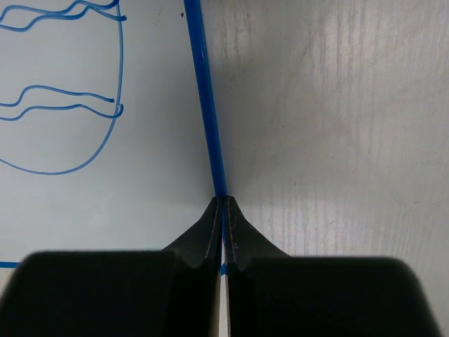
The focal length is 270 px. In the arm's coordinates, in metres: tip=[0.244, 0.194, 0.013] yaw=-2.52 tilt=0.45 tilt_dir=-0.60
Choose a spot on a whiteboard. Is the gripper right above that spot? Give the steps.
Whiteboard: at (105, 170)
Spot straight below the gripper: (224, 199)
Error right in the picture ≈ -0.068 m
Error up in the picture ≈ 0.015 m
Picture right, in the arm's axes = (cos(yaw), sin(yaw)) = (cos(-2.52), sin(-2.52)) = (-0.813, -0.582)
Picture up, in the arm's axes = (-sin(yaw), cos(yaw)) = (0.582, -0.813)
Move = error right · picture right + error up · picture up = -0.068 · (-0.813, -0.582) + 0.015 · (0.582, -0.813) = (0.064, 0.027) m
Goal = tip + move = (0.244, 0.194) + (0.064, 0.027) = (0.308, 0.221) m
Distance to move = √(0.064² + 0.027²) = 0.069 m
Lined up (within 0.02 m)? 0.069 ≥ 0.02, so no
